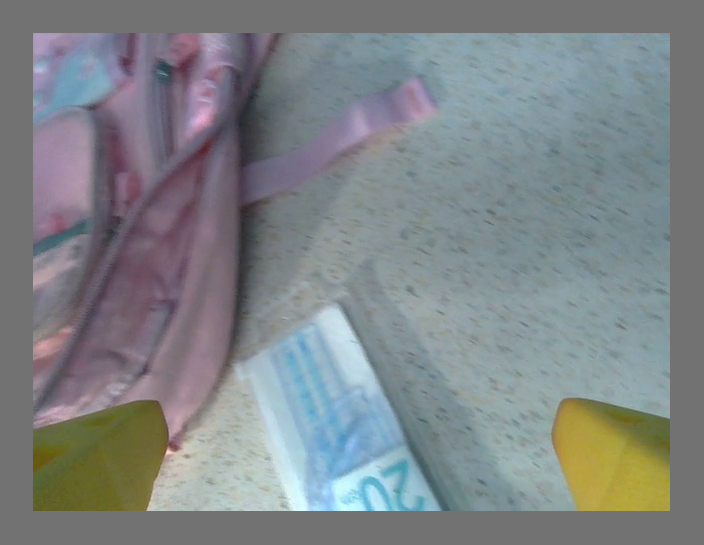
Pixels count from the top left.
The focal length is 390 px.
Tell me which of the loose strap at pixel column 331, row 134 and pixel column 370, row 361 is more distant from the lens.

loose strap at pixel column 331, row 134

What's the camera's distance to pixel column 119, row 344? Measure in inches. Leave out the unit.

7.7

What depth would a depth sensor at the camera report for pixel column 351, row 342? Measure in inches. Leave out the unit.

8.6

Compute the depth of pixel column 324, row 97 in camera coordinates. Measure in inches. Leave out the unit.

10.2

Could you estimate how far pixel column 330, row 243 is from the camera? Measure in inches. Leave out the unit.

9.4

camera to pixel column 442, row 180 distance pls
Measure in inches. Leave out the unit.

8.6

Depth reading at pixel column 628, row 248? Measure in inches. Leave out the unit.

7.0

